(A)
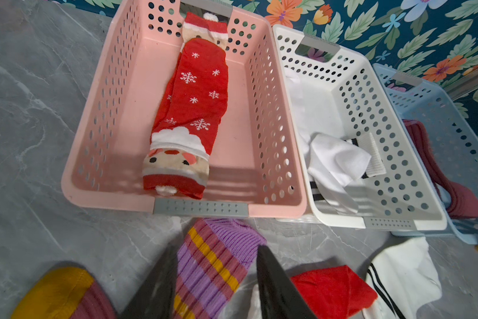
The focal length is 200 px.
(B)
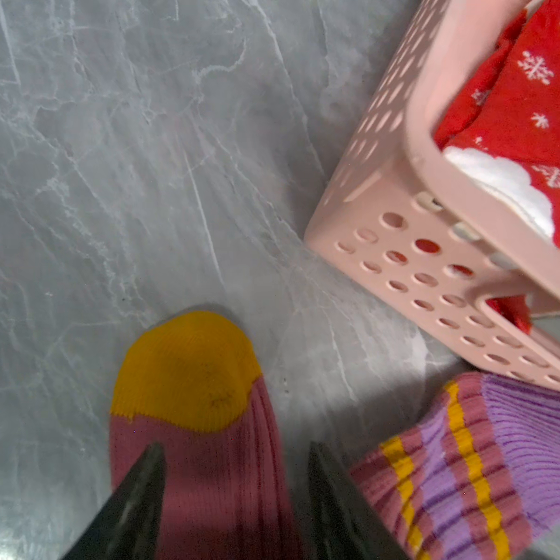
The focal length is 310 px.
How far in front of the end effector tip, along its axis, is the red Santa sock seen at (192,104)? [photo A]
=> 209 mm
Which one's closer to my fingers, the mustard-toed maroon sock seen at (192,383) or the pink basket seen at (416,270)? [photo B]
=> the mustard-toed maroon sock
